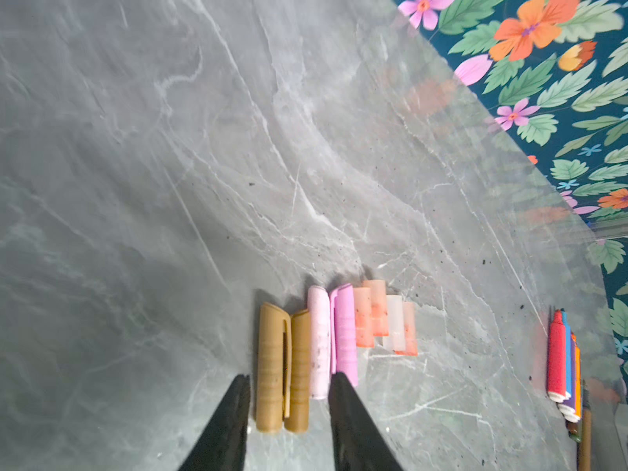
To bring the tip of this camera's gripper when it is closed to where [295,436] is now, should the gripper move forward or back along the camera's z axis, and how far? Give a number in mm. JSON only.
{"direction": "forward", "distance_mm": 53}

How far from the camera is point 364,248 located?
20.6 centimetres

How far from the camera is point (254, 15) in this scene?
0.186 metres

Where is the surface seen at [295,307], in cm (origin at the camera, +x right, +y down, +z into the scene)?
(-1.2, 4.1, 16.1)

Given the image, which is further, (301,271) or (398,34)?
(398,34)

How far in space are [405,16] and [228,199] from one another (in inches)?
12.89

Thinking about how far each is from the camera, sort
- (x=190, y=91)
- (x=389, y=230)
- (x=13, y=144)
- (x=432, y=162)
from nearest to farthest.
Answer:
(x=13, y=144) → (x=190, y=91) → (x=389, y=230) → (x=432, y=162)

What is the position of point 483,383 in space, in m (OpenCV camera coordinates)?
(0.166, 0.136, 0.272)

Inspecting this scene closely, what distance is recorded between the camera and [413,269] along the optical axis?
0.239 metres

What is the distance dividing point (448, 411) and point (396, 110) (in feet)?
0.856

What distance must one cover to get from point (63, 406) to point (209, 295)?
6.6 centimetres

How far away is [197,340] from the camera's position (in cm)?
12.5

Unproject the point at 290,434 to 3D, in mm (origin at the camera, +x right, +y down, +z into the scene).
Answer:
(-13, 103, 144)

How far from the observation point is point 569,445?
36.6cm

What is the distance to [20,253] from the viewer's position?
92 mm

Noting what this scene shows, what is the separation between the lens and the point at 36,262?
95 millimetres

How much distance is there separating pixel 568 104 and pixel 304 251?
0.524 metres

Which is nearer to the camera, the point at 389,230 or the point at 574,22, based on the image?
the point at 389,230

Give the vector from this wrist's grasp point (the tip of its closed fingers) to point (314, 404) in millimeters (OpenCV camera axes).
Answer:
(9, 42, 63)

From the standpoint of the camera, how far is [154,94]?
134mm

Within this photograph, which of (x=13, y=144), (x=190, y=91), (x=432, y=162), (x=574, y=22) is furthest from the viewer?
(x=574, y=22)

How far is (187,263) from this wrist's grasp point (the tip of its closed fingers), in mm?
76

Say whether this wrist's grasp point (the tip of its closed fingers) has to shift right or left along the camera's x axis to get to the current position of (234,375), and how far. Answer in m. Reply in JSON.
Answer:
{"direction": "left", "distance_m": 0.032}

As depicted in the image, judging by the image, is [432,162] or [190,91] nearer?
[190,91]

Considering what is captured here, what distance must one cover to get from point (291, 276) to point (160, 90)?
122 millimetres

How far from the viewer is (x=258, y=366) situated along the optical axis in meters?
0.139

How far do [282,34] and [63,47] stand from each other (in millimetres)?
138
